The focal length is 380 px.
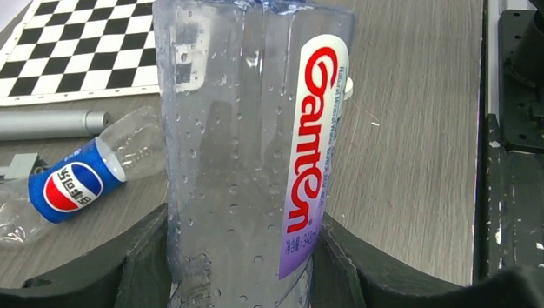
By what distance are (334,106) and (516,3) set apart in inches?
19.95

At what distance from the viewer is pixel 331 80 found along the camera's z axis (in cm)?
9.1

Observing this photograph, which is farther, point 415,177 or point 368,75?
point 368,75

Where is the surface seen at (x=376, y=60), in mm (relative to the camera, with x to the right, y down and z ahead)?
(122, -109, 453)

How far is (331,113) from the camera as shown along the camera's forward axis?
9.6 centimetres

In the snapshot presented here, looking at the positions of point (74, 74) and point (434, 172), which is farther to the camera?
point (74, 74)

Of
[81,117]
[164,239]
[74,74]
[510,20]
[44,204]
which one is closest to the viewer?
[164,239]

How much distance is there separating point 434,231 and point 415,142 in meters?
0.09

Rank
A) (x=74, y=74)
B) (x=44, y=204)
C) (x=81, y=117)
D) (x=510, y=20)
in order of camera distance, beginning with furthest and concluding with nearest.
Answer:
(x=74, y=74)
(x=510, y=20)
(x=81, y=117)
(x=44, y=204)

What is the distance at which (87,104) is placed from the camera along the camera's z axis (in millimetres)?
464

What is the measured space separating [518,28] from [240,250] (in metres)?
0.47

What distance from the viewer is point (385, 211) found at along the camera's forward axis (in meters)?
0.34

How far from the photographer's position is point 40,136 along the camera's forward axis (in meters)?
0.42

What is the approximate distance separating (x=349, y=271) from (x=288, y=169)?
2.8 centimetres

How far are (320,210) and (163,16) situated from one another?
0.07 metres

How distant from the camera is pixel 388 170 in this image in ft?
1.20

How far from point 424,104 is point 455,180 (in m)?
0.09

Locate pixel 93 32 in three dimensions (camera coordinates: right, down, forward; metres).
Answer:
(-0.270, -0.183, 0.552)

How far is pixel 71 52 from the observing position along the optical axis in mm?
530

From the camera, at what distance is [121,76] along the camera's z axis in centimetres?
48.7

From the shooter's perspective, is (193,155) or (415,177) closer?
(193,155)

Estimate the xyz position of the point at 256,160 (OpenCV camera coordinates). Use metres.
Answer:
(-0.004, 0.002, 0.093)

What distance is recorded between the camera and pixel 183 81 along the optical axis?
0.09 meters
